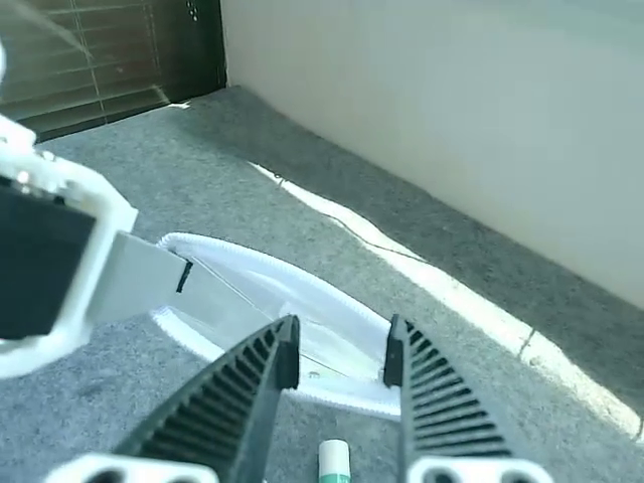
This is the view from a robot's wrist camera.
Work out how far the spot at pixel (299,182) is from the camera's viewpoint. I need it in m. 0.558 m, roughly.
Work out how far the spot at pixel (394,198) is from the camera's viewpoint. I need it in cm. Somewhere near 54.2 cm.
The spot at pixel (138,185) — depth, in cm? Approximately 53.3 cm.
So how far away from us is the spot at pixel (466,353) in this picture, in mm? 380 mm or so.
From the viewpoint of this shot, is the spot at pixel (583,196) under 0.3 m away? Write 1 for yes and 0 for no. 0
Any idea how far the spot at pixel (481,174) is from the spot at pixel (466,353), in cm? Close to 20.5 cm.
